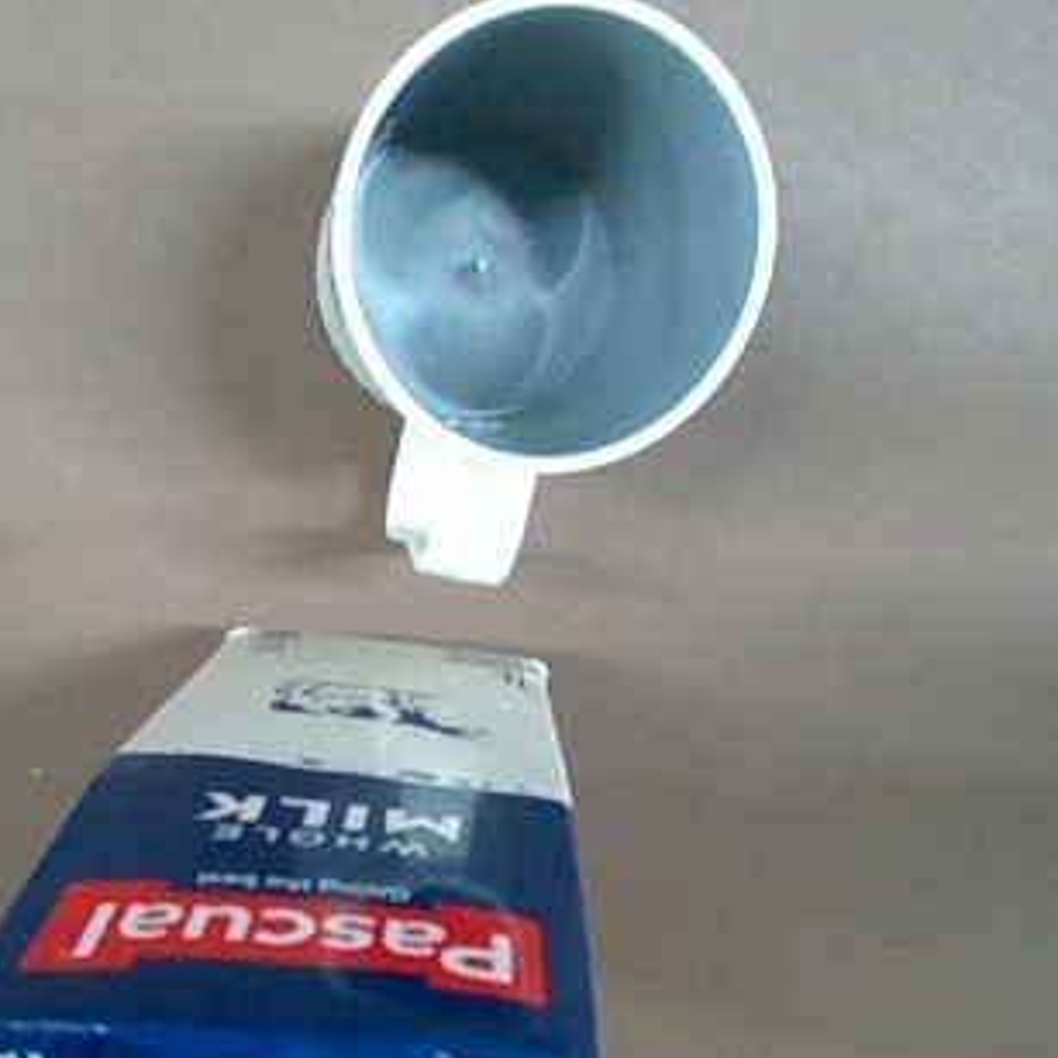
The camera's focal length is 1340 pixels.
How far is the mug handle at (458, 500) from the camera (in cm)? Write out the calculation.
Actual size ≈ 2.3 cm
Opposite edges: (440, 573), (469, 459)
Size in the image = √((469 - 440)² + (573 - 459)²) = 118 px
Distance = focal length · actual size / size in the image = 1340 · 2.3 / 118 = 26.1 cm
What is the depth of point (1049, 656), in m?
0.370
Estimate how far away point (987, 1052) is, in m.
0.402
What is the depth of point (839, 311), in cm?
34.0
